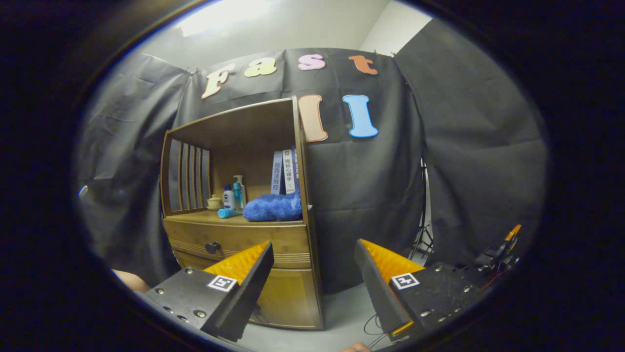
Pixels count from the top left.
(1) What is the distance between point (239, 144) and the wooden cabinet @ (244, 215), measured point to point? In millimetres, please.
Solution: around 528 mm
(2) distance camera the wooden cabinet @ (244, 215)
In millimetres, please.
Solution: around 390 mm
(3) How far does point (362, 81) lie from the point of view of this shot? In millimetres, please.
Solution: around 812 mm
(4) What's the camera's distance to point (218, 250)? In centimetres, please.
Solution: around 37 cm
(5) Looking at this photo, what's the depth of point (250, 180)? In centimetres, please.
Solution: around 76 cm
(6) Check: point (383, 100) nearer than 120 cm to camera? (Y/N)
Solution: Y
